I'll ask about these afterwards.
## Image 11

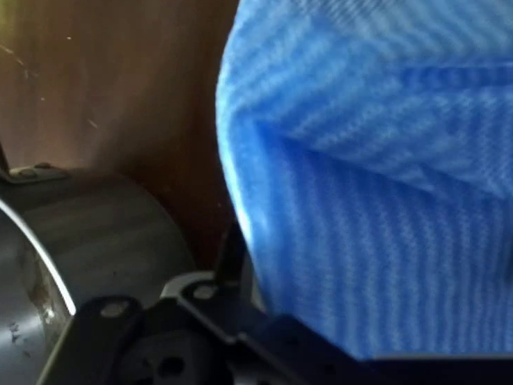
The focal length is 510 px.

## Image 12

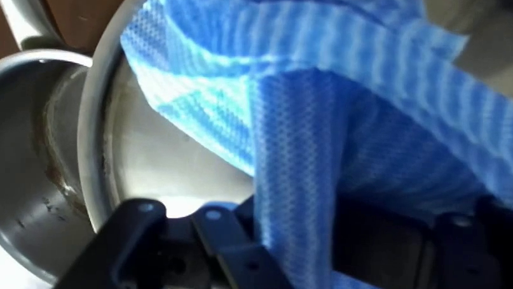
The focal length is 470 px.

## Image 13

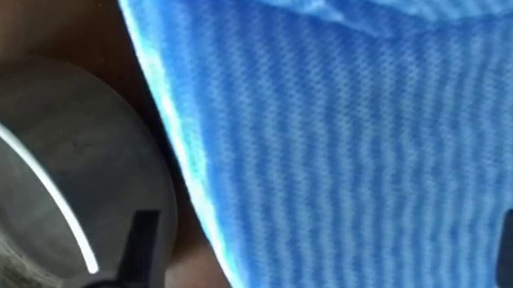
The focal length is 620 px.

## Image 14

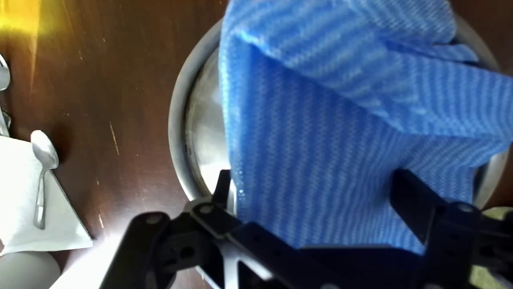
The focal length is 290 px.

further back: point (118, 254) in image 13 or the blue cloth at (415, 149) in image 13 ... point (118, 254) in image 13
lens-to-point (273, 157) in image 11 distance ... 5.6 in
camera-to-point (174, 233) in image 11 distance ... 10.2 in
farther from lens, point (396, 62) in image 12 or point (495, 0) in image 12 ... point (495, 0) in image 12
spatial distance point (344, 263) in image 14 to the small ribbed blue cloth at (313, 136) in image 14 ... 2.4 in
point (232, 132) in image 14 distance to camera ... 5.0 in
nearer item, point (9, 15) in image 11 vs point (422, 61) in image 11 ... point (422, 61) in image 11
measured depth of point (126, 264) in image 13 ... 5.0 in
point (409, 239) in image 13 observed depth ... 7.7 in
